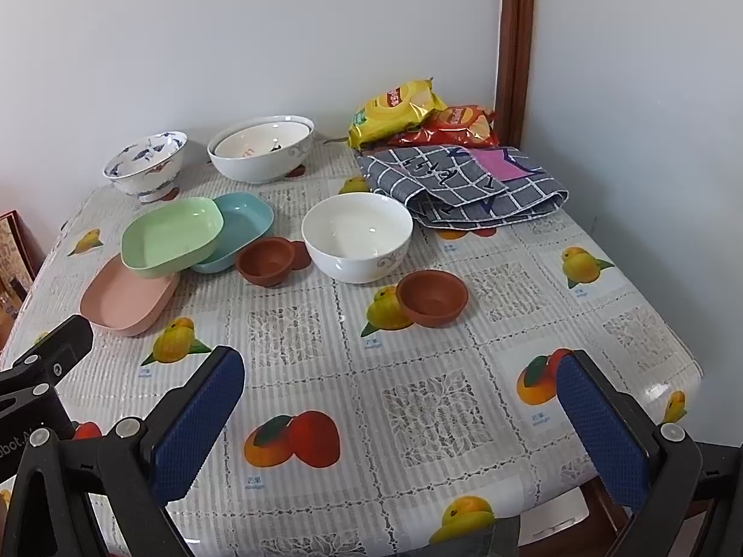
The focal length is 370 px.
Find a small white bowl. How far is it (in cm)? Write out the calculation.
Pixel: (355, 236)
Edges: (303, 238), (410, 238)
Size in the image = 410 - 303 = 107 px
Actual size ~ 11.7 cm
Depth = focal length * actual size / size in the image = 370 * 11.7 / 107 = 40.5 cm
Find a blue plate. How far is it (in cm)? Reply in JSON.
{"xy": [249, 217], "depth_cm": 49.8}
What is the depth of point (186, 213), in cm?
44.8
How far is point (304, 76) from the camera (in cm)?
65.6
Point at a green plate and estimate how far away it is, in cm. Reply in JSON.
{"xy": [169, 239], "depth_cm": 41.9}
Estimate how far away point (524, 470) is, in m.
0.245
